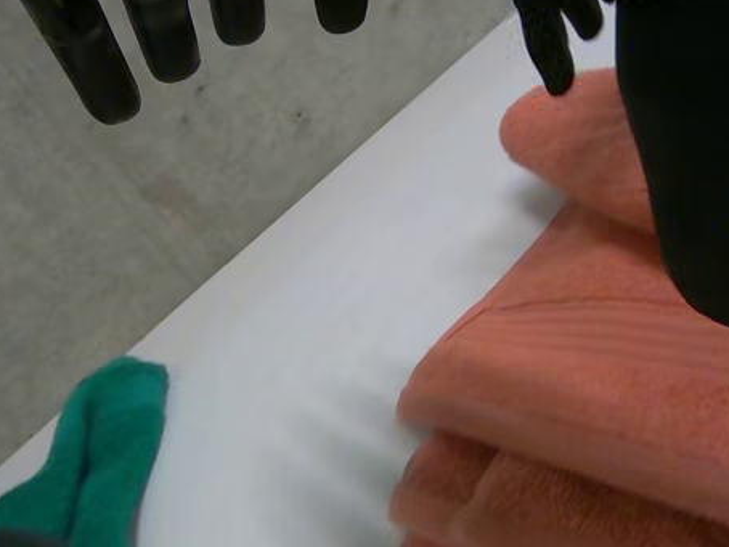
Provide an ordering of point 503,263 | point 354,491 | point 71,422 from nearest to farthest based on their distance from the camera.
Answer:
point 354,491 < point 503,263 < point 71,422

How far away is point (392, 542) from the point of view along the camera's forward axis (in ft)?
0.810

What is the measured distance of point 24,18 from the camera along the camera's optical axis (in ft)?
1.938

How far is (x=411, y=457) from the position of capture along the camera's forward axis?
0.266 m

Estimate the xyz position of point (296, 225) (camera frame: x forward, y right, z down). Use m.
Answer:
(0.665, -0.072, -0.051)

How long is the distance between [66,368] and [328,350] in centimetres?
37.6

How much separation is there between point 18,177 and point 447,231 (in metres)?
0.434

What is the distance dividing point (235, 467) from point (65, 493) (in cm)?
10.9

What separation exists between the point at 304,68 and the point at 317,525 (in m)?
0.586

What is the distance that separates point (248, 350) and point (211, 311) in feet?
0.477

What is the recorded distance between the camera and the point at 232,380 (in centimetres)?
44.5

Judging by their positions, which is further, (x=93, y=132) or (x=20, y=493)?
(x=93, y=132)

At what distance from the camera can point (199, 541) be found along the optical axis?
31.8 centimetres

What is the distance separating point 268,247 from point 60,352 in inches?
9.29

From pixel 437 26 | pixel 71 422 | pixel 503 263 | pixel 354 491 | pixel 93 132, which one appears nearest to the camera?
pixel 354 491

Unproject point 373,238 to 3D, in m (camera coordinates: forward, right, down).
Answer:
(0.502, 0.007, -0.028)

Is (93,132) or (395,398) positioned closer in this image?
(395,398)

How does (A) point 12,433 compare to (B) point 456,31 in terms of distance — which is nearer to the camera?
(A) point 12,433

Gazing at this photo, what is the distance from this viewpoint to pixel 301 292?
1.636ft

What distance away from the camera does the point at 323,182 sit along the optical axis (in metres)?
0.743

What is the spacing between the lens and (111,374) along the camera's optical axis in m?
0.481

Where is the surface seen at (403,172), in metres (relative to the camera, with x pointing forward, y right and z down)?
(0.587, 0.037, -0.095)

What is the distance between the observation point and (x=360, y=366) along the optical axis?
0.360m
